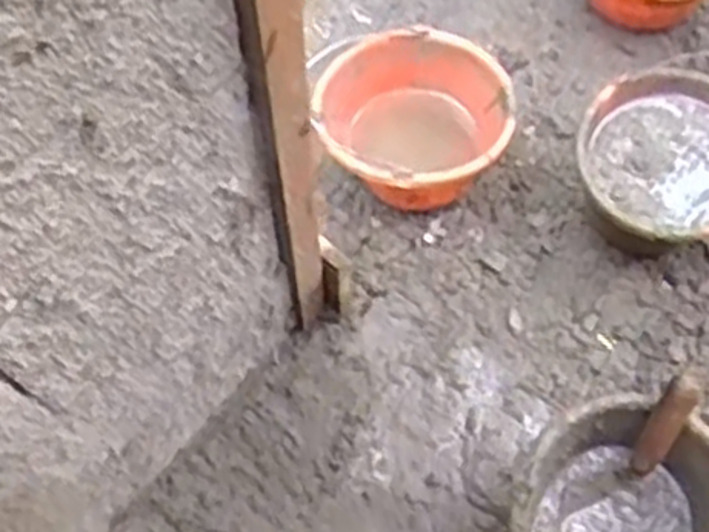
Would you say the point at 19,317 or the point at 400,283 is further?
the point at 400,283

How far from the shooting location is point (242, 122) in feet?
2.398

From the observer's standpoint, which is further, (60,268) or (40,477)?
(40,477)

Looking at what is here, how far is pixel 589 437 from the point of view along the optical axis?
110.9 centimetres

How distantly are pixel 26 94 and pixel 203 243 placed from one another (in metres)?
0.324

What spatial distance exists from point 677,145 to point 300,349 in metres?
0.531

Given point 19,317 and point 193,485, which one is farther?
point 193,485

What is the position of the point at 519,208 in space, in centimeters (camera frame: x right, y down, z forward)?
(21.8, -7.7, 137.7)

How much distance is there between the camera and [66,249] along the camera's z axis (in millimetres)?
634

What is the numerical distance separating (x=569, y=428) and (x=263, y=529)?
36.5 centimetres

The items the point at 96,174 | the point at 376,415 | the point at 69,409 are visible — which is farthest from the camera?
the point at 376,415

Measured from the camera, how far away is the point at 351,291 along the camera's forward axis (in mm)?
1307

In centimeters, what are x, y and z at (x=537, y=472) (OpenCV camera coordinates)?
(18.1, 20.5, 103.4)

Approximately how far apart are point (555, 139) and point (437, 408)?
418 millimetres

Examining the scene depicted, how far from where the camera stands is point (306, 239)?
99.8 centimetres

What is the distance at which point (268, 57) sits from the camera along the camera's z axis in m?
0.680

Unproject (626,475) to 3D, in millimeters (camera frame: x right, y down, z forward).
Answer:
(291, 225, 1116)

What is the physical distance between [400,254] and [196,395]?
361mm

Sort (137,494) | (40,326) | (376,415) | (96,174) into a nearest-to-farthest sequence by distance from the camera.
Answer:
(96,174), (40,326), (137,494), (376,415)

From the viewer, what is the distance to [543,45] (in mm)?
1437

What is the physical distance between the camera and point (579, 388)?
1.282m

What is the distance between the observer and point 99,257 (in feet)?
2.221

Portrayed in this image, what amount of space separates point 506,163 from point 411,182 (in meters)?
0.205
